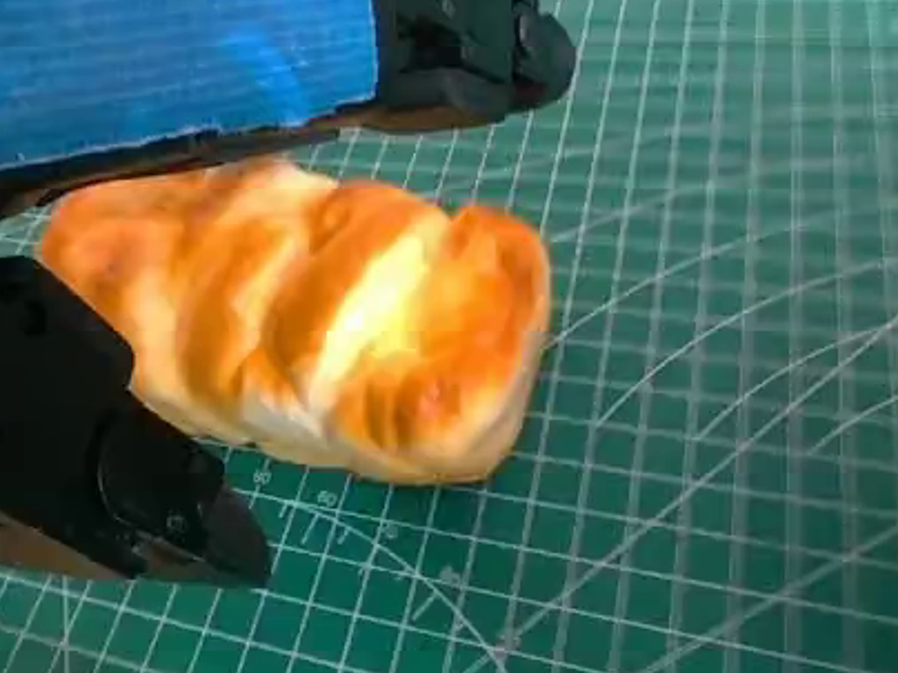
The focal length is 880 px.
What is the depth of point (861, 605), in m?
0.149
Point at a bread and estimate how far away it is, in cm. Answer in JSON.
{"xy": [318, 320], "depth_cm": 15.5}
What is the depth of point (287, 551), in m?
0.177
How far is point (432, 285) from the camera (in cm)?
15.7
